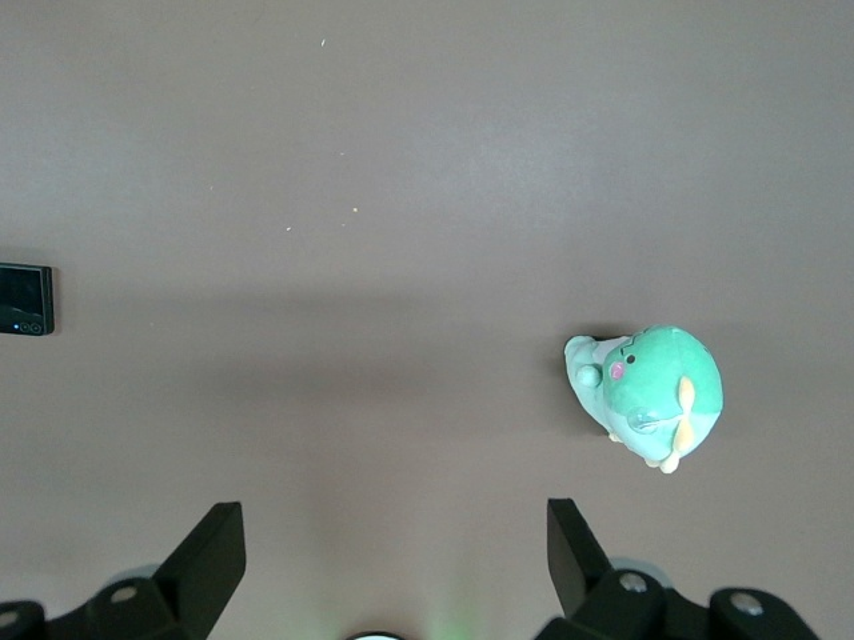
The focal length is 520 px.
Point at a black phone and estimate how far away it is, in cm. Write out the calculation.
Location: (24, 283)
Opposite edges: (27, 266), (27, 334)
Apparent size = 334 − 266 = 68 px
Physical size ≈ 8.2 cm
Distance from the camera = focal length × physical size ÷ apparent size = 520 × 8.2 ÷ 68 = 62.7 cm
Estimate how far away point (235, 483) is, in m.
0.657
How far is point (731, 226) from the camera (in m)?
0.580
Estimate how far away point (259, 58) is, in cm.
55.9
